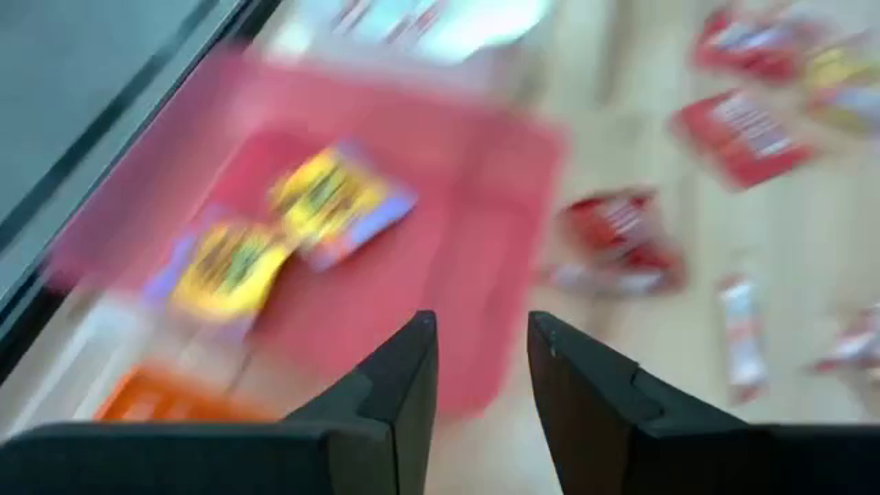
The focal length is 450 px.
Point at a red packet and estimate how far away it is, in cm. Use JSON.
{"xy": [732, 128], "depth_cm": 35.7}
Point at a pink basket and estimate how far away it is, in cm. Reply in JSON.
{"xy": [255, 114], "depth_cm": 35.5}
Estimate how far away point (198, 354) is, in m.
0.282
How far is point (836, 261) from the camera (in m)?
0.310
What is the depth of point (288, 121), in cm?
35.5
